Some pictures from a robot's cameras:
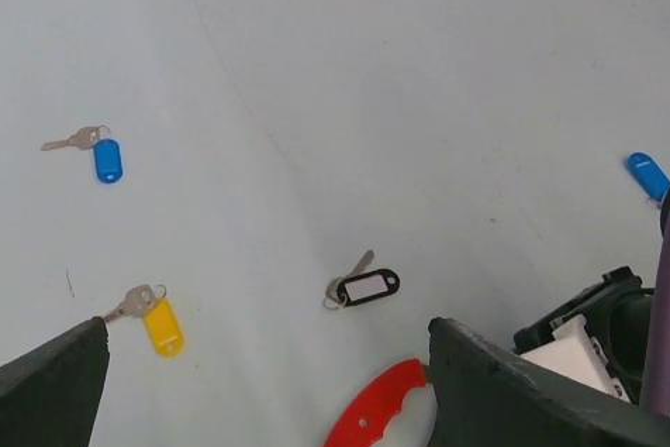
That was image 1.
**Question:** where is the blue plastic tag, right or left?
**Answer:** left

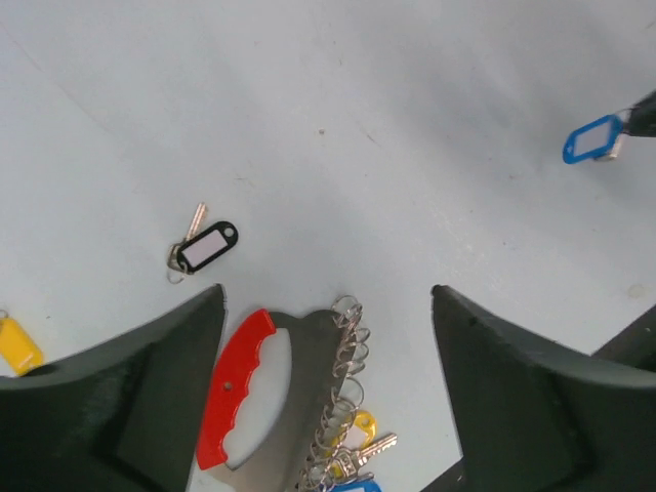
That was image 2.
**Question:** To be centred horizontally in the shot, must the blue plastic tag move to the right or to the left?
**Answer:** left

